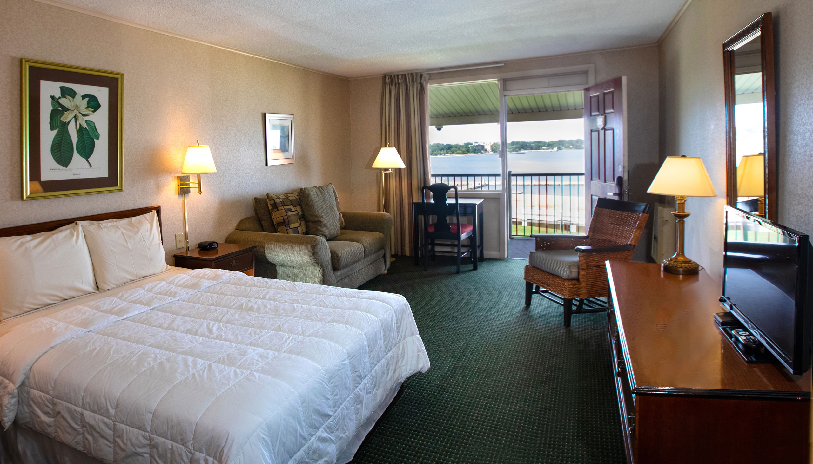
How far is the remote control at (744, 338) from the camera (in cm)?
159.0
